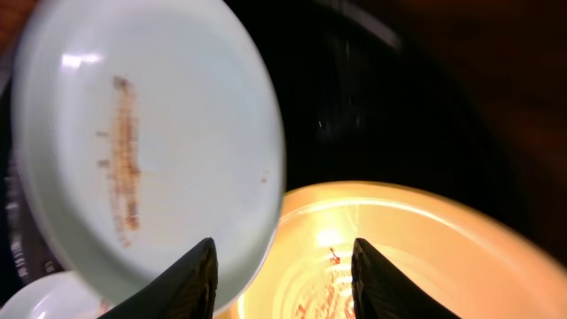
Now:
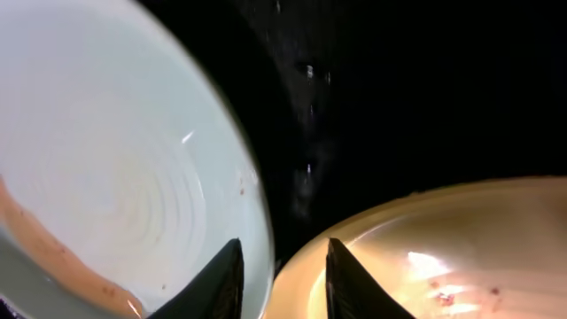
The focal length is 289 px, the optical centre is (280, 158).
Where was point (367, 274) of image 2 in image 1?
on the gripper
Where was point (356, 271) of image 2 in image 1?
on the gripper
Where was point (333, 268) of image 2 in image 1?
on the gripper
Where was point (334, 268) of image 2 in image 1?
on the gripper
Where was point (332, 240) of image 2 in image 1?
on the gripper
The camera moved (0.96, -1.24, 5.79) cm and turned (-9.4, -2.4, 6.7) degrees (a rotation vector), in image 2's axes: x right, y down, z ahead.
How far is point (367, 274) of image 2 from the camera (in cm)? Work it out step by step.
Match in image 1: it moves with the camera, so can't triangulate
Estimated depth ≈ 6.9 cm
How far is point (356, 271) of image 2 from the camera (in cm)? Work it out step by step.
Match in image 1: it moves with the camera, so can't triangulate
Estimated depth ≈ 7.0 cm
